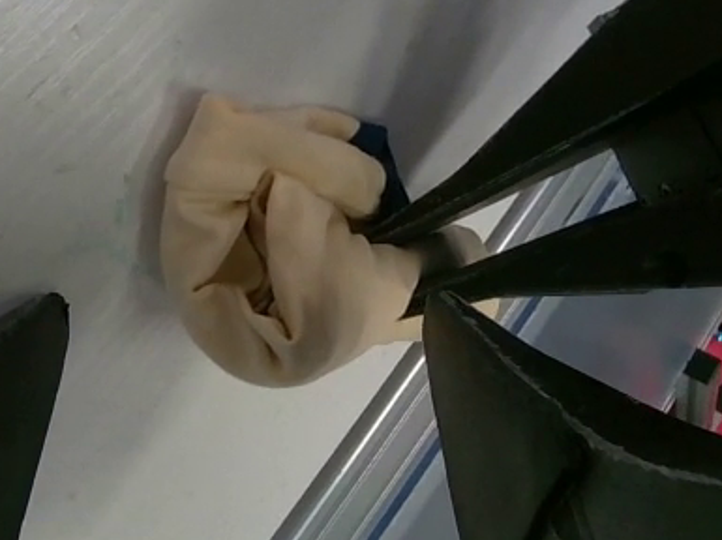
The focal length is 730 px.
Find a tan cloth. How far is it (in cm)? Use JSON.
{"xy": [284, 297], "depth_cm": 15.8}
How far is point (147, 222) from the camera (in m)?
0.160
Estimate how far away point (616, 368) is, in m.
0.512
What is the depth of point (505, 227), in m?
0.296
